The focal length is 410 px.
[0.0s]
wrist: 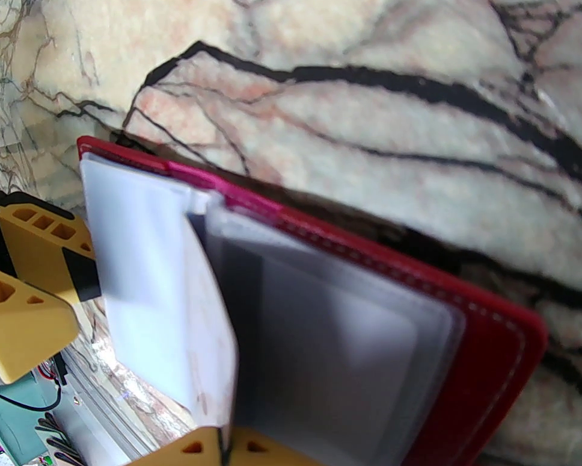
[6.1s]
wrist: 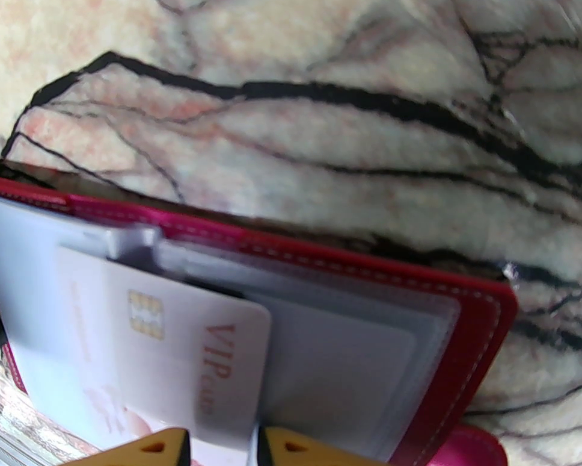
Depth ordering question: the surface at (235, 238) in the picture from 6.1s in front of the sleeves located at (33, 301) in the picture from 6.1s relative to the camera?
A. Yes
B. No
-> A
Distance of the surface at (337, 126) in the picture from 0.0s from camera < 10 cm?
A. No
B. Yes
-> B
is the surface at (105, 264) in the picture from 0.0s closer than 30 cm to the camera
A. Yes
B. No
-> A
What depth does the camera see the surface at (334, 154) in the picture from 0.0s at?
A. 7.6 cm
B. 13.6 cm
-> A
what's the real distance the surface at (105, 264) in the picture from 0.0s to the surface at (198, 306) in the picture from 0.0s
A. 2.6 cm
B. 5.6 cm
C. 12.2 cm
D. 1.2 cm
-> B
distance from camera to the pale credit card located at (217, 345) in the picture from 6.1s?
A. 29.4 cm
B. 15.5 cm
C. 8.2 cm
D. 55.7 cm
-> C
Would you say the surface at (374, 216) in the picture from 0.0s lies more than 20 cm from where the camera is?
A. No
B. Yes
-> A
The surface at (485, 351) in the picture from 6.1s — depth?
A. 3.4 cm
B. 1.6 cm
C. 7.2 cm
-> C
